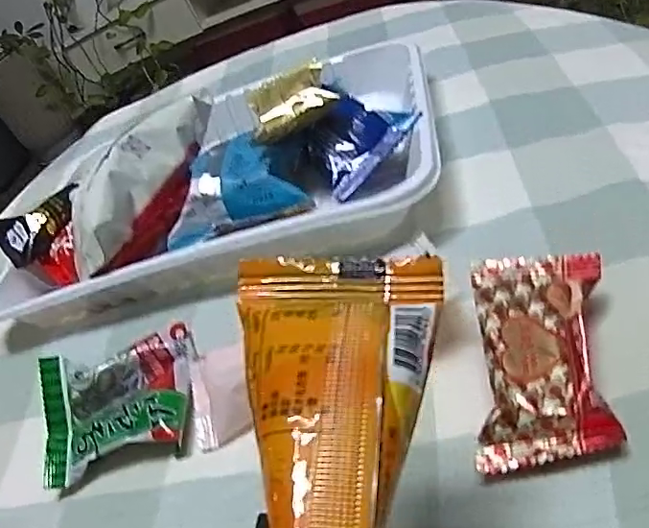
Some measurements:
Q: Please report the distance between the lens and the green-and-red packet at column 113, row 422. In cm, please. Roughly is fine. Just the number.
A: 22
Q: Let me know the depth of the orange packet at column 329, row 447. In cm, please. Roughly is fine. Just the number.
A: 8
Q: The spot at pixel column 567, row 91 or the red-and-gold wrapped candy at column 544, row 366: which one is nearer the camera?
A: red-and-gold wrapped candy at column 544, row 366
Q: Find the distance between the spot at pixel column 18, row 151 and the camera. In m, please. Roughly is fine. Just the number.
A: 2.29
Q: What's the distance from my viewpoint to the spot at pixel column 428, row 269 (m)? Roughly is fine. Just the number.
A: 0.10
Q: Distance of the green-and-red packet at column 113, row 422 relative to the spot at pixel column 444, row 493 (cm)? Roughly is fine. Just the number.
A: 14
